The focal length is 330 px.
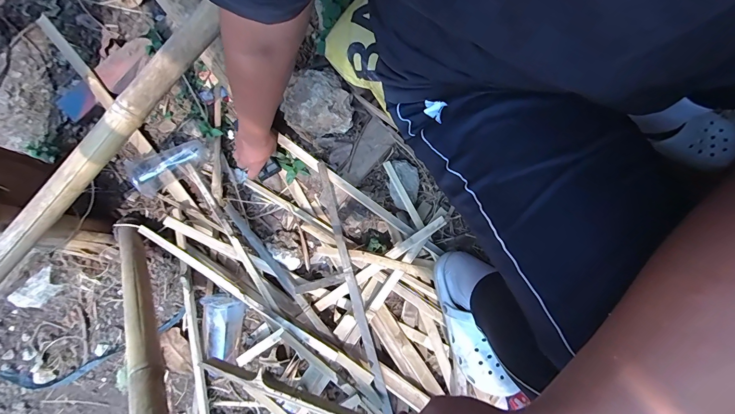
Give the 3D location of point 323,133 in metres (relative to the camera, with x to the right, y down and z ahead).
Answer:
(-0.104, -0.171, 0.769)

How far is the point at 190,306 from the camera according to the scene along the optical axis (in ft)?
2.301

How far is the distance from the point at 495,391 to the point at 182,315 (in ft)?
2.134

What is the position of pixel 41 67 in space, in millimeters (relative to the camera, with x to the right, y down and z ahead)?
(-853, -365, 861)

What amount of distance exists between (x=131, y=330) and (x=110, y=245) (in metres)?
0.288

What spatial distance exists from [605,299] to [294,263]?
1.930 ft

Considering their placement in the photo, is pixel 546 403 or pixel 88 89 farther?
pixel 88 89

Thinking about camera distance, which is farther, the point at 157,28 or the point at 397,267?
the point at 157,28

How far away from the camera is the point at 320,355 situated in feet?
2.172

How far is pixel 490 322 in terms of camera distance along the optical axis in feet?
1.585

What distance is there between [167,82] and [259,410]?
639mm

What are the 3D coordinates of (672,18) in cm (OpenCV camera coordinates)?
(17.7, -10.9, 19.2)

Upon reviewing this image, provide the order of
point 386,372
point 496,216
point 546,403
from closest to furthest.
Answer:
point 546,403, point 496,216, point 386,372

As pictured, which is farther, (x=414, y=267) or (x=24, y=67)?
(x=24, y=67)

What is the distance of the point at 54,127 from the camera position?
32.29 inches

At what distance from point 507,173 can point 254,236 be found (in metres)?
0.574

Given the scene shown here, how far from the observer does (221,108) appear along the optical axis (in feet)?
2.656

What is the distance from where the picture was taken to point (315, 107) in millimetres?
670

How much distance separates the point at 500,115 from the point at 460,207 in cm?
10.3

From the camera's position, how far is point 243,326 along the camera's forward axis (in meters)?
0.723

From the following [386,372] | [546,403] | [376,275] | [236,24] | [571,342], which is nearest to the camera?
[546,403]

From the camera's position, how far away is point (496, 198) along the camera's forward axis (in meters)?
0.311

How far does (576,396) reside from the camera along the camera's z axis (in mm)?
190
